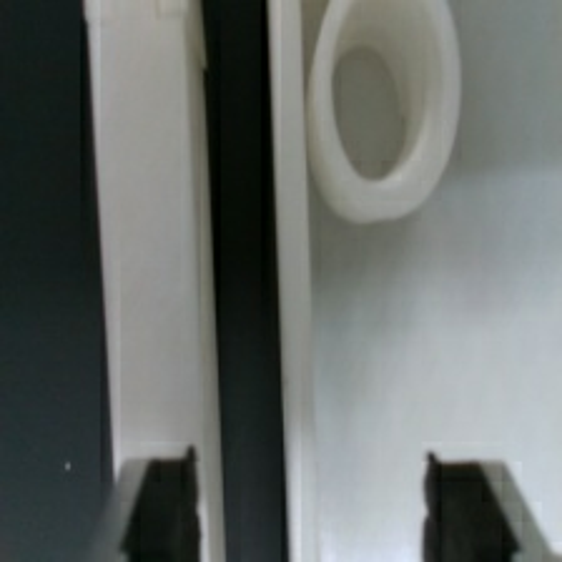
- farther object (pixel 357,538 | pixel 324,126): Pixel 357,538
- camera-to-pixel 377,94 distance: 11.0cm
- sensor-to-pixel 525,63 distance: 11.2cm
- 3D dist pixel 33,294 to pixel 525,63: 14.1cm
